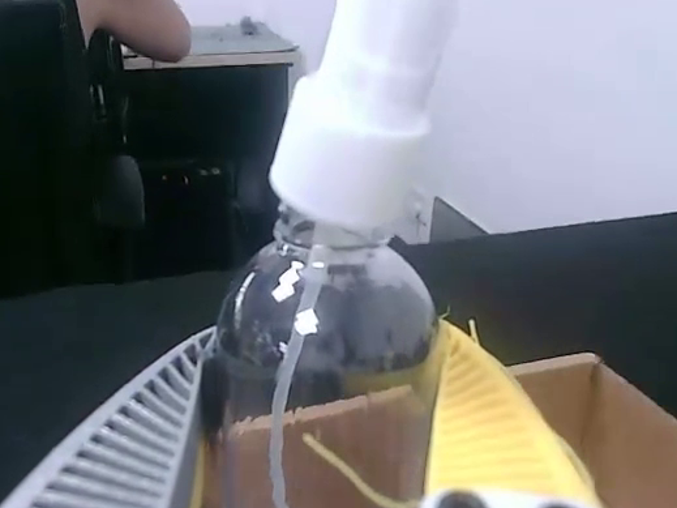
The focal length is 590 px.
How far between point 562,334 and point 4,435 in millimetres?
293

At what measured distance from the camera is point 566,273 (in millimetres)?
419

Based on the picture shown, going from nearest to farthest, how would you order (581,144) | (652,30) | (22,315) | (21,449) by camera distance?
1. (21,449)
2. (22,315)
3. (652,30)
4. (581,144)

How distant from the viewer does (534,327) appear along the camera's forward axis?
1.180 ft

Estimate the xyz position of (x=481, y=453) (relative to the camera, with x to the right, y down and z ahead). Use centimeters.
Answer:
(2.1, 2.9, 8.9)

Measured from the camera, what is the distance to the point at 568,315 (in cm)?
37.0

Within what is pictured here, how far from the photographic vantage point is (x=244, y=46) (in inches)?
65.10

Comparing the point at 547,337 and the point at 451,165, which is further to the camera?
the point at 451,165

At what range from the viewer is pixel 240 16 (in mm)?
1870

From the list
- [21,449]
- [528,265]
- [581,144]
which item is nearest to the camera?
[21,449]

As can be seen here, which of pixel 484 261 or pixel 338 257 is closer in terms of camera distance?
pixel 338 257

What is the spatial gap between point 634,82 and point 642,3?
0.105m

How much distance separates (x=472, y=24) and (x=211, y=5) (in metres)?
0.979

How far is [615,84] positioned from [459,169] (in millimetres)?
476

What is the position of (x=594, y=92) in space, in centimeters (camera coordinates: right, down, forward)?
(39.1, -24.8, 92.5)

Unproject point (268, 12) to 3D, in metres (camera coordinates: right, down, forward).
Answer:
(-0.226, -0.775, 1.871)

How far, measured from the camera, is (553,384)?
0.729ft

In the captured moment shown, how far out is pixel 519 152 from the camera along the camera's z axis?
1.123 meters

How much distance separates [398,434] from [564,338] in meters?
0.269

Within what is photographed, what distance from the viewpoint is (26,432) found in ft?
0.848

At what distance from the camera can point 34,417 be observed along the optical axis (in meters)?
0.268

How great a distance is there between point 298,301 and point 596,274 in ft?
1.201

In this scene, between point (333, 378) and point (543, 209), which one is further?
point (543, 209)
